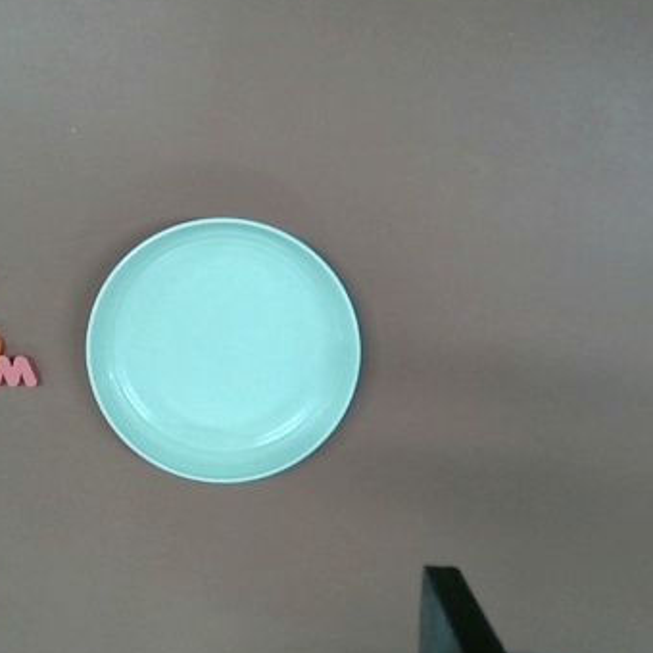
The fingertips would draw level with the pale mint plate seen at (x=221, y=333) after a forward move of 39.7 centimeters.
